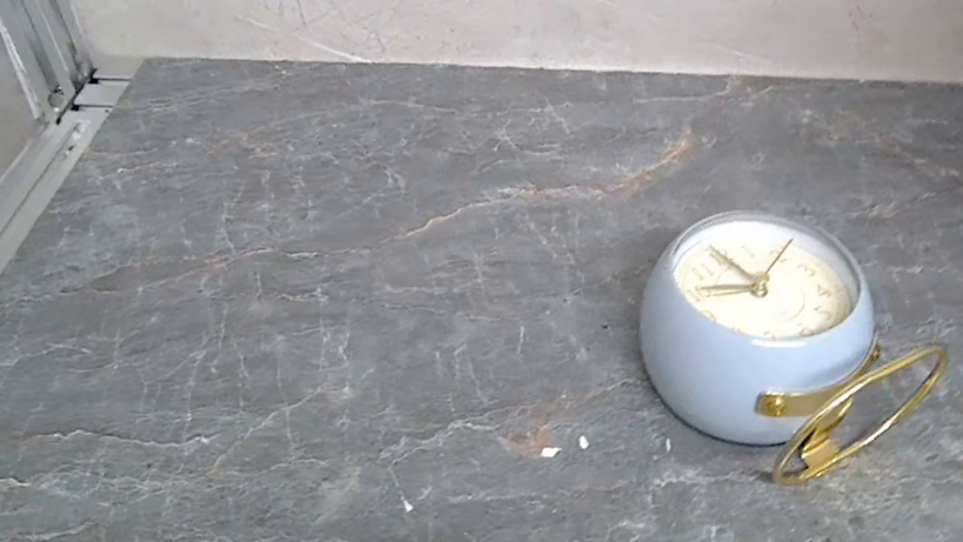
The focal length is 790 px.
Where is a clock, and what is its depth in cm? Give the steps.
Position in the image: (761, 349)
Opposite edges: (692, 425), (857, 262)
Size in pixels = sqrt((857 - 692)^2 + (425 - 262)^2) = 232 px
Actual size ≈ 8.6 cm
Distance from the camera = focal length * actual size / size in pixels = 790 * 8.6 / 232 = 29.3 cm
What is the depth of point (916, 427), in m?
0.319
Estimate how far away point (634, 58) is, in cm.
51.6
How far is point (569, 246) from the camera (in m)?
0.389
